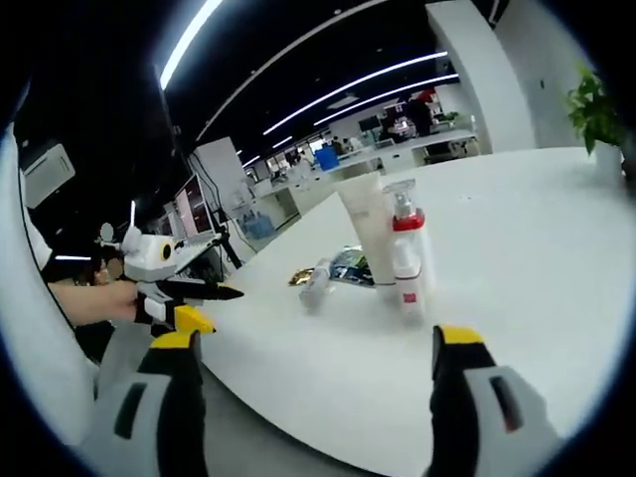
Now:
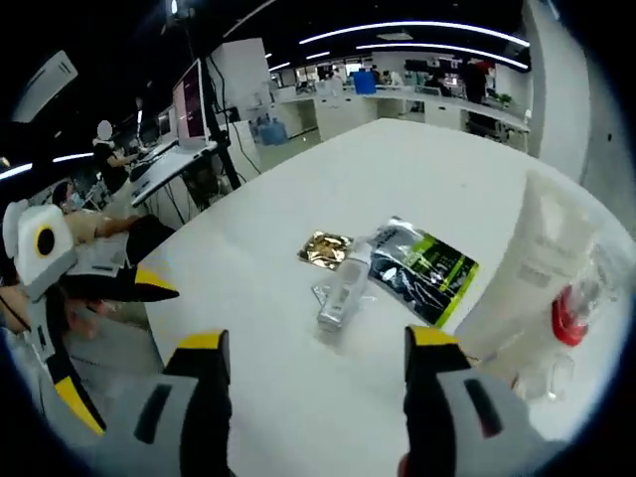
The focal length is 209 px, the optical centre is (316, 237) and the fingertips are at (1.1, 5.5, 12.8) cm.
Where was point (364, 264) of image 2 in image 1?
[323, 269]
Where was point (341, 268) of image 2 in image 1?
[311, 275]
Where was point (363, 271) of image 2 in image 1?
[322, 273]
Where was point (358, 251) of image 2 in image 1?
[319, 265]
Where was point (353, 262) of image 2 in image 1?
[317, 270]
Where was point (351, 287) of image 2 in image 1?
[316, 280]
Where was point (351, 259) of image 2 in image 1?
[316, 270]
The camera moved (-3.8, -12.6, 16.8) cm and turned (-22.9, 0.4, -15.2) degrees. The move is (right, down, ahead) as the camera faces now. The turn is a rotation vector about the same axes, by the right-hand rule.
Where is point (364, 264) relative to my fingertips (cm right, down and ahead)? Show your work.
Match in image 1: (323, 269)
Lens distortion: small
With the camera's turn undone = (323, 269) rotated by (22.9, -0.4, 15.2) degrees = (324, 186)
Disparity in y = 186 - 264 = -78 px
Pixels from centre = 186 - 237 = -51 px
Depth = (focal length · move down - pixels from centre · move ahead) / disparity = (209 · (-12.6) - (-51) · 16.8) / (-78) = (-2633.4 - (-856.8)) / (-78) = -1776.6 / (-78) = 22.8 cm
Right of the camera ≈ 5.4 cm
Down from the camera ≈ 3.0 cm
From the fingertips = (right, down, depth) - fingertips = (5.4, 3.0, 22.8) - (1.1, 5.5, 12.8) = (4.3, -2.5, 10.0) cm
Between the fingers? no
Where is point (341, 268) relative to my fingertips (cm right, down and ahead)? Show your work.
Match in image 1: (311, 275)
Lens distortion: small
With the camera's turn undone = (311, 275) rotated by (22.9, -0.4, 15.2) degrees = (311, 188)
Disparity in y = 188 - 268 = -80 px
Pixels from centre = 188 - 237 = -49 px
Depth = (focal length · move down - pixels from centre · move ahead) / disparity = (209 · (-12.6) - (-49) · 16.8) / (-80) = (-2633.4 - (-823.2)) / (-80) = -1810.2 / (-80) = 22.6 cm
Right of the camera = (x - centre x) · depth / focal length = (341 - 316) · 22.6 / 209 = 2.7 cm
Down from the camera = (y - centre y) · depth / focal length = (268 - 237) · 22.6 / 209 = 3.4 cm
From the fingertips = (right, down, depth) - fingertips = (2.7, 3.4, 22.6) - (1.1, 5.5, 12.8) = (1.6, -2.1, 9.8) cm
Between the fingers? no
